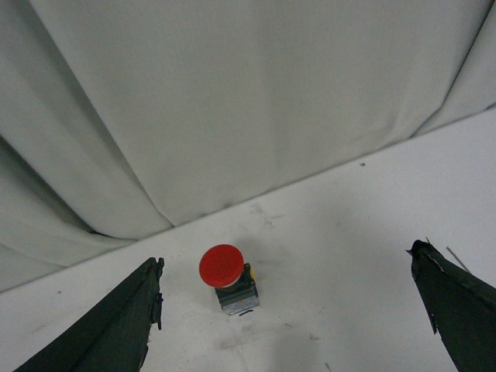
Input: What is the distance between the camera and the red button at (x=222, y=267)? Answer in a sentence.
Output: From the viewpoint of this photo, the red button at (x=222, y=267) is 250mm away.
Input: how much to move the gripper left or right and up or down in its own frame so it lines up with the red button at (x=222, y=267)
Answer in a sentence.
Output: The alignment correction needed for the red button at (x=222, y=267) in gripper coordinates is 30mm left and 110mm down.
